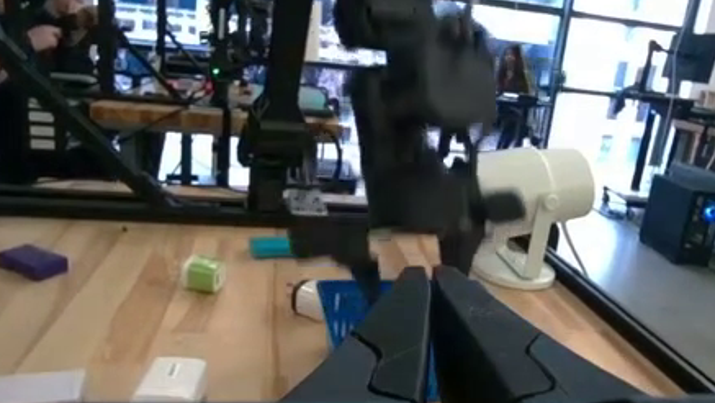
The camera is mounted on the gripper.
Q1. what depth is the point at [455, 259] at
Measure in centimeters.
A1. 42.6 centimeters

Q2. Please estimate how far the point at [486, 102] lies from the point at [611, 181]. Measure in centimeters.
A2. 384.8 centimeters

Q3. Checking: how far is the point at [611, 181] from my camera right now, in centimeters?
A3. 376.5 centimeters

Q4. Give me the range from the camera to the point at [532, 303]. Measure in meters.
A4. 0.593 meters

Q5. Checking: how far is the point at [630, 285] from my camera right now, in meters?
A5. 2.626 meters

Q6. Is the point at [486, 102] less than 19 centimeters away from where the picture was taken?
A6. no

